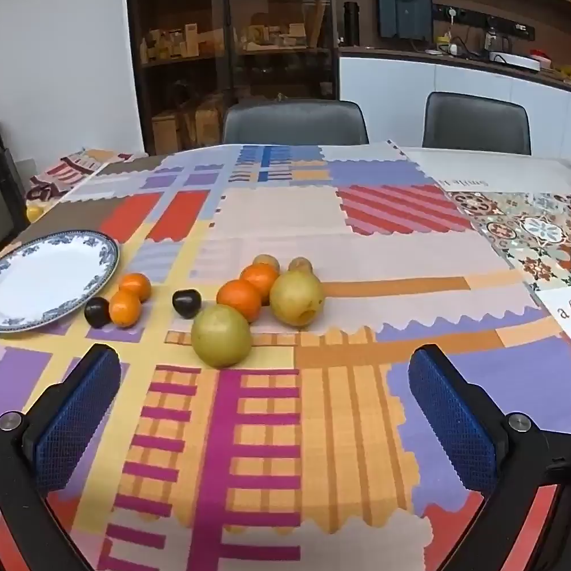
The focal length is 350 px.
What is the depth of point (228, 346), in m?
0.26
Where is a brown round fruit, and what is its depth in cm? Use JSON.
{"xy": [295, 298], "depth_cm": 28.9}
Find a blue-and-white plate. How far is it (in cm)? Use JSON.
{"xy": [51, 275], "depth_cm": 39.0}
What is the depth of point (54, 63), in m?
1.51
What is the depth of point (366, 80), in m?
1.18
